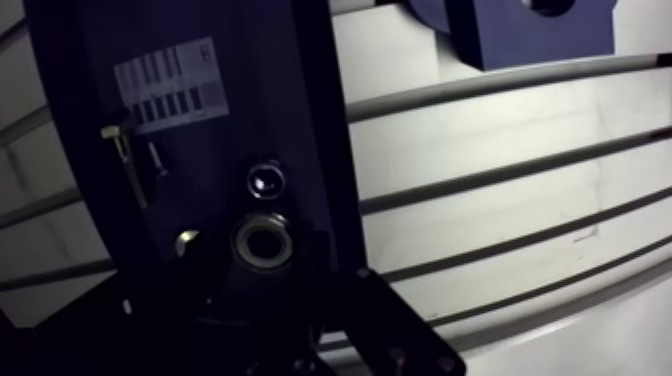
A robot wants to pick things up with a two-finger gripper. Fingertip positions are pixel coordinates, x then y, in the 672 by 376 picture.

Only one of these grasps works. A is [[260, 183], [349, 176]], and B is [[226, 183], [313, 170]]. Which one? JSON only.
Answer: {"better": "B", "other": "finger_hits_object"}

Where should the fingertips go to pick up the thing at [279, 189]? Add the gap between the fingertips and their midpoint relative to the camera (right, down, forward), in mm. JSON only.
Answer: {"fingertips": [[227, 174], [309, 172]], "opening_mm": 38, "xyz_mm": [-29, -11, 174]}

